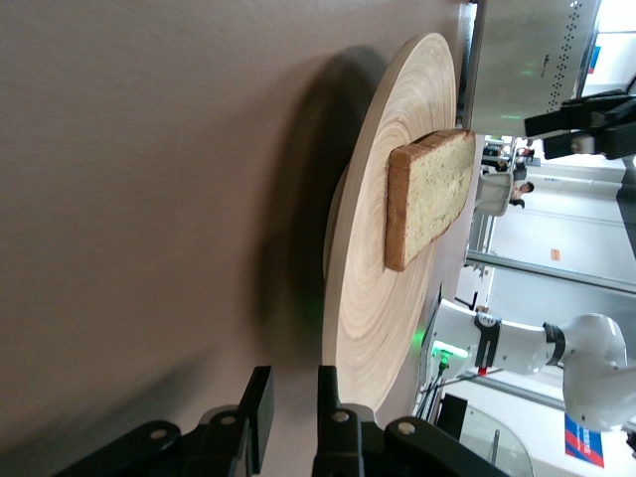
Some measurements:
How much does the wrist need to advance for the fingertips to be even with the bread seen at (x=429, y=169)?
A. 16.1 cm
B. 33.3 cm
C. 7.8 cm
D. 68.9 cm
A
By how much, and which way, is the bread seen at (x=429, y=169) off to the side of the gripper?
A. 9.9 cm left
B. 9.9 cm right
B
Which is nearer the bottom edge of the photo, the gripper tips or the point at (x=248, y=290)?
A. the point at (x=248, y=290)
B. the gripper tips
B
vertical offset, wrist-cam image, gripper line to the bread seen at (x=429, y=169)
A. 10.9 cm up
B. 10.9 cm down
A
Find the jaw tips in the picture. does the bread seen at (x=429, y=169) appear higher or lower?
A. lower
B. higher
B
